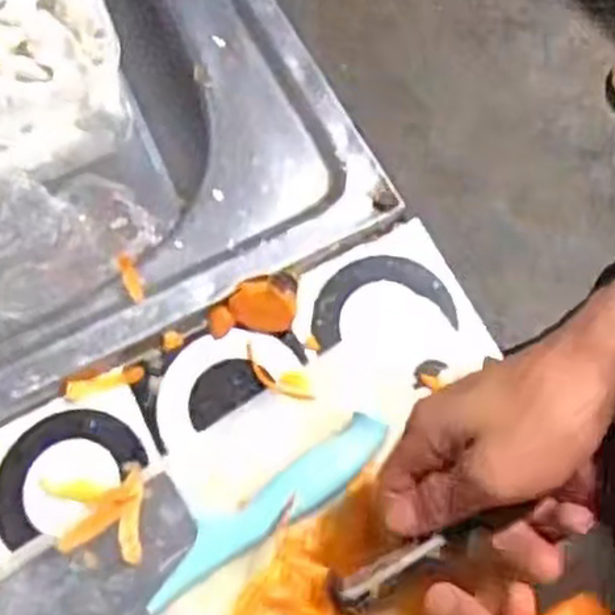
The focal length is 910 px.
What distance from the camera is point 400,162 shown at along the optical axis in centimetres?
140.7

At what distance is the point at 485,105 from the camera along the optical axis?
144.7 cm

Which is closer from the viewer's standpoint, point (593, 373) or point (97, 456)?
point (593, 373)

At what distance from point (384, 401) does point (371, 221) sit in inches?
4.21

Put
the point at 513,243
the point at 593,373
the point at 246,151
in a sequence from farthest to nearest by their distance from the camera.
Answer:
1. the point at 513,243
2. the point at 246,151
3. the point at 593,373

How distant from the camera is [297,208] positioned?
22.08 inches

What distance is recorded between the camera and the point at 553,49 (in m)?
1.46

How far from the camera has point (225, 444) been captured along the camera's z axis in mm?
518

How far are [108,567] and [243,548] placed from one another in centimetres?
7.3

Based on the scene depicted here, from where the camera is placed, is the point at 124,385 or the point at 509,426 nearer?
the point at 509,426

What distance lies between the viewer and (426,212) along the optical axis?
4.572ft

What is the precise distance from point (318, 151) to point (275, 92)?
0.163 ft

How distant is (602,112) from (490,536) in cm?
118.3

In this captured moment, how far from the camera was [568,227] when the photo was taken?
140.9 centimetres

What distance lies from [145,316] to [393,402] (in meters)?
0.15

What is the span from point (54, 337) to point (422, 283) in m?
0.22

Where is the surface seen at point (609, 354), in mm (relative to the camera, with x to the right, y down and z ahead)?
(121, 18, 366)

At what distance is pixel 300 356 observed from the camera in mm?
536

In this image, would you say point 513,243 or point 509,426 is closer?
point 509,426

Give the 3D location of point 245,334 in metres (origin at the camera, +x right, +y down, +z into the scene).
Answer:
(-0.036, 0.015, 0.538)

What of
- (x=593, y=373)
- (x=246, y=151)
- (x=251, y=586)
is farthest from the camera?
(x=246, y=151)

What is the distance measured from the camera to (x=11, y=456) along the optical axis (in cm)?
52.5

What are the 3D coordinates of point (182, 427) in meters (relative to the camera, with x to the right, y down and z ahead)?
(-0.070, 0.066, 0.525)
